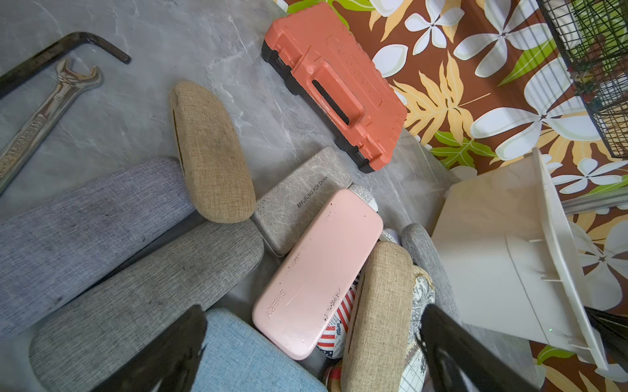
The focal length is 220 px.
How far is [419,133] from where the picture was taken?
0.621 meters

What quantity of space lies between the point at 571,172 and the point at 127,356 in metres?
0.969

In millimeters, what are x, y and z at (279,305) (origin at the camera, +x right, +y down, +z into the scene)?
(-31, 100, 209)

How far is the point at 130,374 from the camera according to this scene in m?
0.061

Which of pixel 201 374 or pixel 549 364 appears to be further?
pixel 549 364

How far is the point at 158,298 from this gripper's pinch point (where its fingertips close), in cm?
13.3

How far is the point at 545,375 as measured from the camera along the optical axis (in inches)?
22.90

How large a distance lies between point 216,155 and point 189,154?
2.2 cm

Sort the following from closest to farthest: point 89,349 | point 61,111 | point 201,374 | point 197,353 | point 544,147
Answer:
1. point 197,353
2. point 89,349
3. point 201,374
4. point 61,111
5. point 544,147

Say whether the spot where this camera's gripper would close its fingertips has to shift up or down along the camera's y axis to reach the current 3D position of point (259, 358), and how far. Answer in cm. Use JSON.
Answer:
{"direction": "down", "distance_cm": 8.0}

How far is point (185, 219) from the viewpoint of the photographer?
0.208m

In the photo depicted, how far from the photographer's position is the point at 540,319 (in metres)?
0.315

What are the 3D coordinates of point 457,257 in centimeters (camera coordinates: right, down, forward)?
(24.2, 10.0, 36.6)

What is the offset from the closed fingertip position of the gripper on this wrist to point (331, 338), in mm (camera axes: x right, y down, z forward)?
(20, 99, 145)

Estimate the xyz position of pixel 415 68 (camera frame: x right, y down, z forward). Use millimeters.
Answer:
(230, -262, 490)

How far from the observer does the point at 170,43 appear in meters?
0.268

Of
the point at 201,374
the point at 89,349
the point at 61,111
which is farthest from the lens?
the point at 61,111

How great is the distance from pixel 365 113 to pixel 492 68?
0.323 m

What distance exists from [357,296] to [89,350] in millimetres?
220

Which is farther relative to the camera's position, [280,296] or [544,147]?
[544,147]

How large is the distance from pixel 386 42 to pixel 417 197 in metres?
0.319

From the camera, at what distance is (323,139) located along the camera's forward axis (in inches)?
14.69

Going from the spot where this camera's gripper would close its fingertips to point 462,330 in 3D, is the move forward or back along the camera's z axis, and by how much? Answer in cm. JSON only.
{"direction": "back", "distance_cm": 1.9}

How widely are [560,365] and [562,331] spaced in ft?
1.501

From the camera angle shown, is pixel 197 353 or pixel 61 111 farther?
pixel 61 111

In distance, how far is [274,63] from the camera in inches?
13.64

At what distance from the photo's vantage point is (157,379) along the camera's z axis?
0.220 feet
